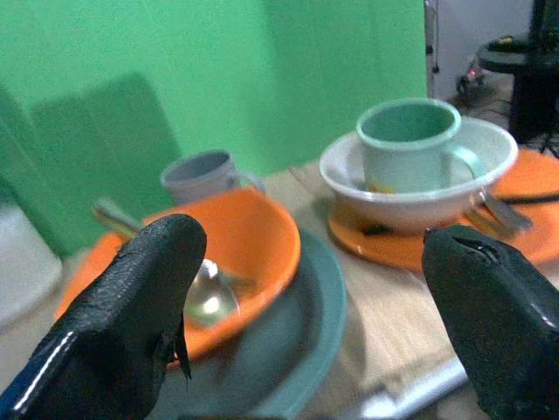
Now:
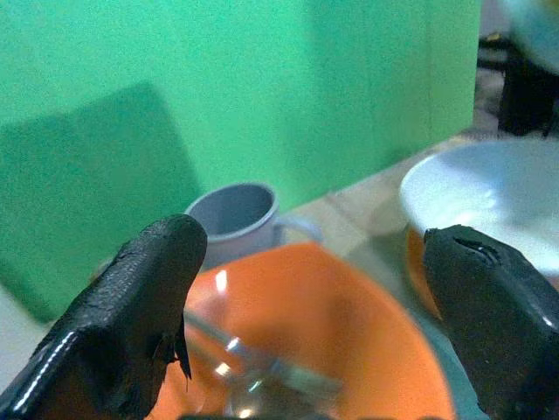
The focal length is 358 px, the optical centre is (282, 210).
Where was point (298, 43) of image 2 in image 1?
[258, 44]
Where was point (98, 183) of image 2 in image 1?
[101, 149]
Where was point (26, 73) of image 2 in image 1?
[52, 65]
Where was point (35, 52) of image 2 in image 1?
[58, 50]
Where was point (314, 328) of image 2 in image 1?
[245, 246]
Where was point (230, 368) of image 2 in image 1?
hidden
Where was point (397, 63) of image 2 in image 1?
[347, 61]
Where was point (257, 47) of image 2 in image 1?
[224, 47]
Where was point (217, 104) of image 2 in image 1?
[193, 91]
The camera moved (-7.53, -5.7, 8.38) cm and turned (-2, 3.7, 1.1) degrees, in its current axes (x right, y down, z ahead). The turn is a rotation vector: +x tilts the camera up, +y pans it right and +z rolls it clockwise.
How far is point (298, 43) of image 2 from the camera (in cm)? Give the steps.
In image 1: (258, 44)
Lens distortion: small
Without the rotation = (258, 44) rotated by (2, -3.7, -1.1) degrees = (231, 28)
Shift in x = 231 − 298 = -67 px
Pixels from centre = 231 − 282 = -51 px
Depth = (focal length × move right − pixels from centre × move ahead) ÷ shift = (358 × (-7.53) − (-51) × 8.38) ÷ (-67) = (-2695.74 − (-427.38)) ÷ (-67) = -2268.36 ÷ (-67) = 33.9 cm
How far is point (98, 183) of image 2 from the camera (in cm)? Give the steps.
In image 1: (101, 149)
Lens distortion: small
Without the rotation = (101, 149) rotated by (2, -3.7, -1.1) degrees = (68, 137)
Shift in y = 137 − 183 = -46 px
Pixels from centre = 137 − 210 = -73 px
Depth = (focal length × move down − pixels from centre × move ahead) ÷ shift = (358 × (-5.7) − (-73) × 8.38) ÷ (-46) = (-2040.6 − (-611.74)) ÷ (-46) = -1428.86 ÷ (-46) = 31.1 cm
